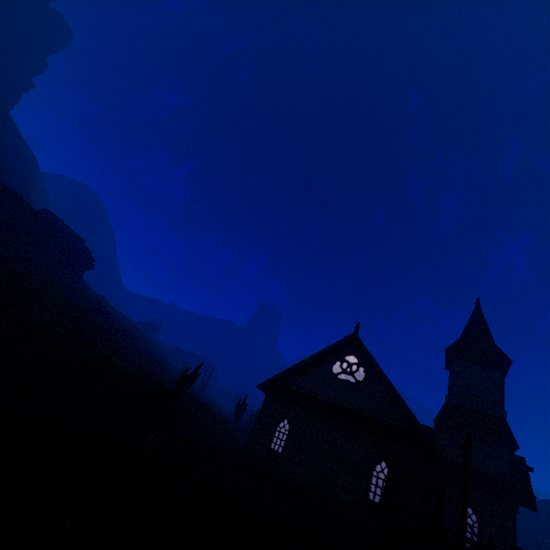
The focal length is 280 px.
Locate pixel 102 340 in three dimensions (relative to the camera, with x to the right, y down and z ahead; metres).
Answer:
(-12.98, 4.95, 20.72)

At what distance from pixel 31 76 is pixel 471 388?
3421 inches

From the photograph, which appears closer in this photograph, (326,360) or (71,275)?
(326,360)

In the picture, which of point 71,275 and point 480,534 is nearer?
point 480,534

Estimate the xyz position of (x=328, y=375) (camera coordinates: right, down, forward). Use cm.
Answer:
(358, 667, 1831)

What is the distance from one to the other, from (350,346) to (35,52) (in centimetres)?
7911

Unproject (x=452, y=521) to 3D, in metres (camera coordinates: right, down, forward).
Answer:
(10.38, 14.39, 16.08)

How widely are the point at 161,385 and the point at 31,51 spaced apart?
73110mm

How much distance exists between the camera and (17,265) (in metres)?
21.8

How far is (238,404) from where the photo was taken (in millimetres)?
31422

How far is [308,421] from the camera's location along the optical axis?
17.0 m

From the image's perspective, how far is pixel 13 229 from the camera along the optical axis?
2553cm

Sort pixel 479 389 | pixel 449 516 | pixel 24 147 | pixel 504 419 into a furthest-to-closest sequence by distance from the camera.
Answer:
pixel 24 147, pixel 479 389, pixel 504 419, pixel 449 516

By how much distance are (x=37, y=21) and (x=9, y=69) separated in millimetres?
13568

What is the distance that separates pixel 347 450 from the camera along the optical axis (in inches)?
600

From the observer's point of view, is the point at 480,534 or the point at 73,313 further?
the point at 73,313

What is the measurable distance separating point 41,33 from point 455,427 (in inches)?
3576

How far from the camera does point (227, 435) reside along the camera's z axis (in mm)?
24547

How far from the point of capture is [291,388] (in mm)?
18812

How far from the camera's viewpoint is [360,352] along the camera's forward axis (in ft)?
60.2

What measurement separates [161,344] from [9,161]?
151 feet

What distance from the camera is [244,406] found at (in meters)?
31.7

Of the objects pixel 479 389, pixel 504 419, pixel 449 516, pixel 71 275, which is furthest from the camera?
pixel 71 275
